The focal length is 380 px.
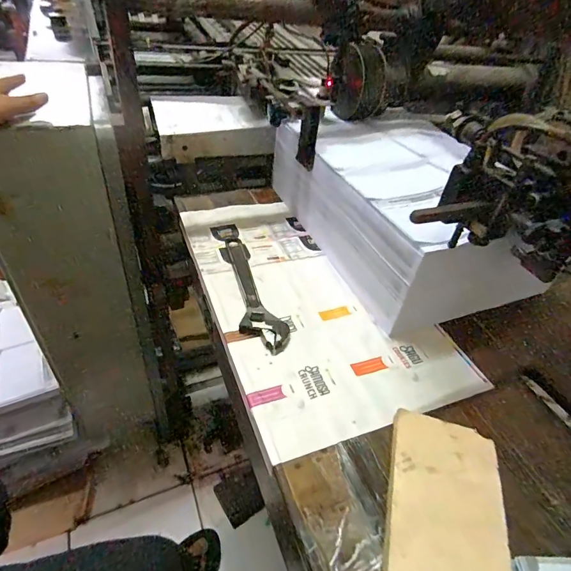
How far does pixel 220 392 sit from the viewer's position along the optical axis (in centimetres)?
117.7

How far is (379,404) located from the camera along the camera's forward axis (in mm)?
426

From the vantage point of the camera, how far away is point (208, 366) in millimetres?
1216

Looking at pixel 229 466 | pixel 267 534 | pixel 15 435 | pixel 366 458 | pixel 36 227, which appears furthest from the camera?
pixel 229 466

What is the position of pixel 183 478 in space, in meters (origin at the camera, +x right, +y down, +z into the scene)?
(-0.269, 0.509, 0.991)

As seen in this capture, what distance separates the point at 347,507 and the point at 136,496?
0.807 metres

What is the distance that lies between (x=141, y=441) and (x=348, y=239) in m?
0.835

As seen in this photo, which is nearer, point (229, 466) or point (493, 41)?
point (493, 41)

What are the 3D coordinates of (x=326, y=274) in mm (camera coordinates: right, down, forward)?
(64, -16, 586)

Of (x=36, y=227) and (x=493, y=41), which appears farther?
(x=493, y=41)

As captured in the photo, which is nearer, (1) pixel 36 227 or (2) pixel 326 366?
(2) pixel 326 366

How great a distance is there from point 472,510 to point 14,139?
66.4cm

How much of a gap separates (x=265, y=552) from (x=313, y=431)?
0.696m

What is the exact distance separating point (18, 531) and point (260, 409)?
0.813m

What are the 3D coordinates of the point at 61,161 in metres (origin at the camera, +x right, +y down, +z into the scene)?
(-0.320, -0.177, 0.537)

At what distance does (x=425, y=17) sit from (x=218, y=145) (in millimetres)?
406

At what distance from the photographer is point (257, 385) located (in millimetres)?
436

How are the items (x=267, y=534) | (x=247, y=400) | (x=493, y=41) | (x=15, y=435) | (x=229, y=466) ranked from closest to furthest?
1. (x=247, y=400)
2. (x=493, y=41)
3. (x=15, y=435)
4. (x=267, y=534)
5. (x=229, y=466)

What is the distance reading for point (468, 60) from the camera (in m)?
0.693

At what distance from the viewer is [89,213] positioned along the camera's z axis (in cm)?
61.2

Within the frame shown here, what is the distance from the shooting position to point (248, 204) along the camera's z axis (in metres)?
0.718

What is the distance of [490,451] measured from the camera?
371 mm

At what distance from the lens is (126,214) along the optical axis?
0.641 m
